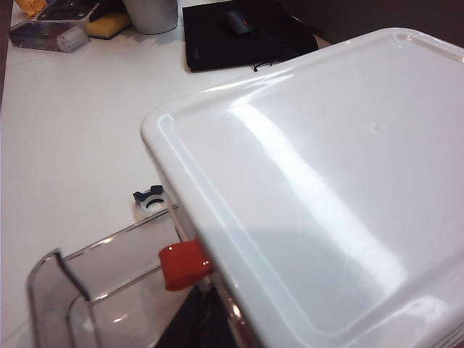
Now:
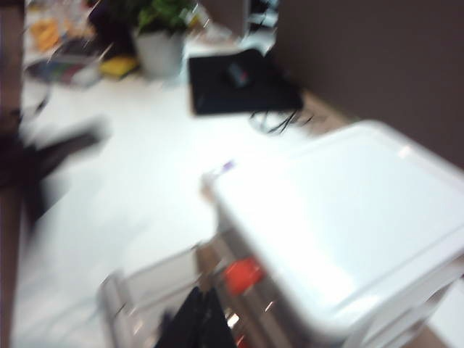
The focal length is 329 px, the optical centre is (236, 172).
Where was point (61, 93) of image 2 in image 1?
[45, 57]
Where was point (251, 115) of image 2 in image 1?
[254, 68]
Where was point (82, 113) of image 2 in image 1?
[66, 77]
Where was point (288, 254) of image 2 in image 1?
[249, 234]
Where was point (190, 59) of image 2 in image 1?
[183, 8]
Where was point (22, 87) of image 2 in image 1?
[6, 55]
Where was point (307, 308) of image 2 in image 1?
[276, 345]
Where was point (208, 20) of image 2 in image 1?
out of view
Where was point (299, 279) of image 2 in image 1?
[265, 283]
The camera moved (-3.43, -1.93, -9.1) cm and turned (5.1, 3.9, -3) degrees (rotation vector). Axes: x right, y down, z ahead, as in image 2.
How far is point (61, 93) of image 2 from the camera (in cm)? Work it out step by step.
Same point in image 1: (45, 57)
Lens distortion: small
Corrected for the turn = (45, 57) rotated by (-5.1, -3.9, 3) degrees = (26, 74)
Parallax in x = 26 - 61 = -35 px
Pixels from centre = 26 - 236 = -210 px
Depth = (focal length * move right - pixels from centre * move ahead) / parallax = (329 * (-3.43) - (-210) * (-9.1)) / (-35) = (-1128.47 - 1911) / (-35) = -3039.47 / (-35) = 86.8 cm
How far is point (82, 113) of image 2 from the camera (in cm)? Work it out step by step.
Same point in image 1: (66, 77)
Lens distortion: small
Corrected for the turn = (66, 77) rotated by (-5.1, -3.9, 3) degrees = (46, 96)
Parallax in x = 46 - 82 = -36 px
Pixels from centre = 46 - 236 = -190 px
Depth = (focal length * move right - pixels from centre * move ahead) / parallax = (329 * (-3.43) - (-190) * (-9.1)) / (-36) = (-1128.47 - 1729) / (-36) = -2857.47 / (-36) = 79.4 cm
